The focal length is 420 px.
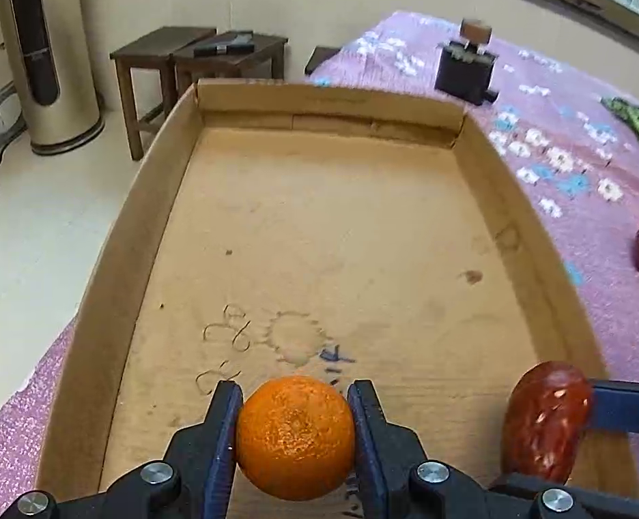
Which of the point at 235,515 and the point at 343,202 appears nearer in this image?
the point at 235,515

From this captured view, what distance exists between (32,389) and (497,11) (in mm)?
1479

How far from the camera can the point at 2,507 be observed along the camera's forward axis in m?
0.108

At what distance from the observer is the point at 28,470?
121mm

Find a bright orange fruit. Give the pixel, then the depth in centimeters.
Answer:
(295, 438), 9.3 centimeters

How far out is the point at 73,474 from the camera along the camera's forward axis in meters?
0.107

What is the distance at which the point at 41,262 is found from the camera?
1.159 metres

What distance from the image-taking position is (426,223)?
0.242m

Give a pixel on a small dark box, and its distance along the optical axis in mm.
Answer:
(466, 69), 382 mm

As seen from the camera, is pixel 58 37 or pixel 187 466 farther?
pixel 58 37

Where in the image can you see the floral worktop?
(622,165)

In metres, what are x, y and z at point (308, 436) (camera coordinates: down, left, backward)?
(0.042, 0.002, -0.093)

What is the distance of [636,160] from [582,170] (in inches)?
6.62

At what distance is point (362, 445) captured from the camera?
0.296 feet

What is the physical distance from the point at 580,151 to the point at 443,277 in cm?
28.4

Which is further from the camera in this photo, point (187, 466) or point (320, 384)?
point (320, 384)

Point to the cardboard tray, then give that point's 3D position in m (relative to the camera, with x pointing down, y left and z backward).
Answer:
(513,219), at (-0.024, -0.114, -0.229)

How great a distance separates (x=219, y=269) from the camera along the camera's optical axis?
0.198 metres

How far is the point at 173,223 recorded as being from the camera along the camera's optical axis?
8.61 inches

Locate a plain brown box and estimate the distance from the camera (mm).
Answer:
(349, 219), 234 mm

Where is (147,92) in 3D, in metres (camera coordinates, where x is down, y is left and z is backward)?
(-0.710, 0.706, -1.558)

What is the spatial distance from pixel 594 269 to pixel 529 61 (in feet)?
1.727
